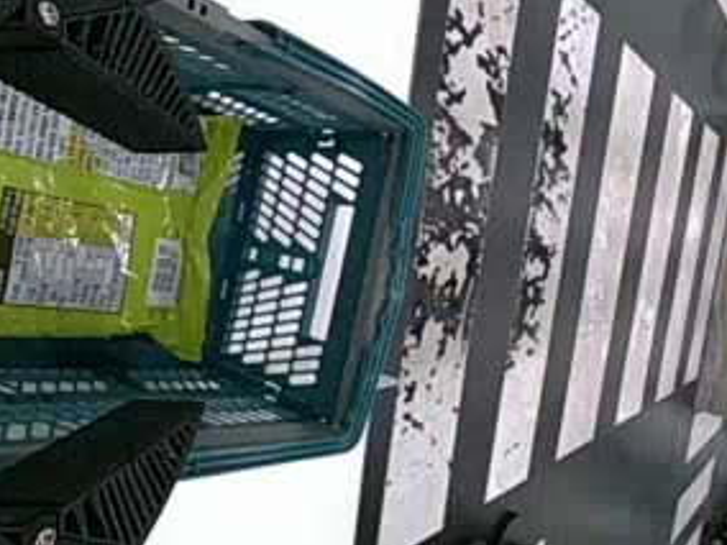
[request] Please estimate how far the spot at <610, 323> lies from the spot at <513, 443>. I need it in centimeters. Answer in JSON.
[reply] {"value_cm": 118.1}
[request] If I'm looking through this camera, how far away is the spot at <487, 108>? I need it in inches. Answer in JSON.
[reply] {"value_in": 77.5}
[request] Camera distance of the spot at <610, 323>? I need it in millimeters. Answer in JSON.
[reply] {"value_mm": 3276}
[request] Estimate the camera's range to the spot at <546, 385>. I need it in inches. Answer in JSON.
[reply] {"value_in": 107.7}
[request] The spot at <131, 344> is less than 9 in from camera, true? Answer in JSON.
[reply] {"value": false}
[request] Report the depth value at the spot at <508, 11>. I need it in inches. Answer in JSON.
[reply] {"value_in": 77.4}
